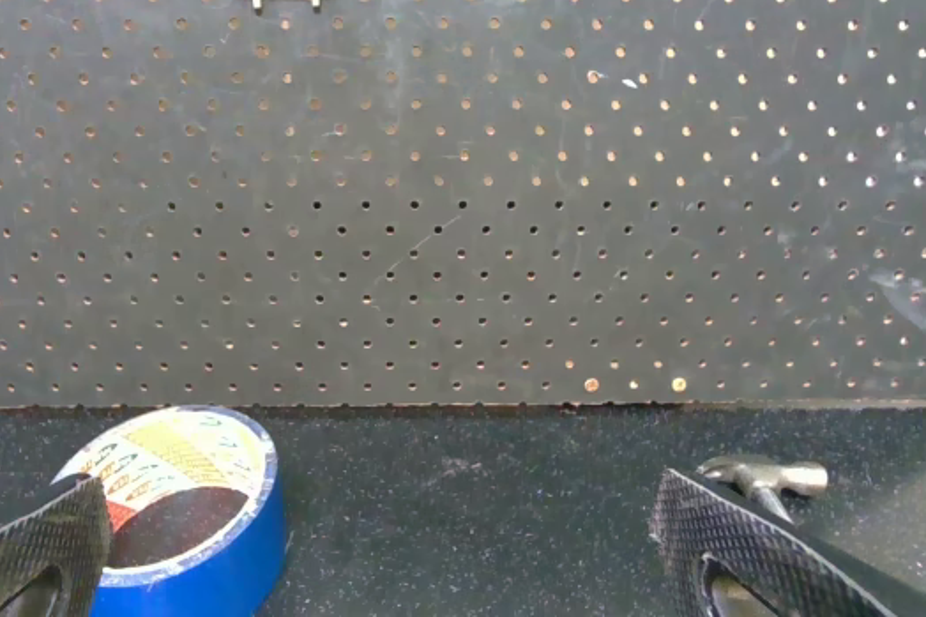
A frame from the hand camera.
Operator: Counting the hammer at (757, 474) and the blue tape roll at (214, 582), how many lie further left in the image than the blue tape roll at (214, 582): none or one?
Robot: none
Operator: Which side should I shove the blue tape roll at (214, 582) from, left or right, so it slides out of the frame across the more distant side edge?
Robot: left
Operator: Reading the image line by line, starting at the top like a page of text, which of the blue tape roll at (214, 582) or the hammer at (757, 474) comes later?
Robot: the blue tape roll
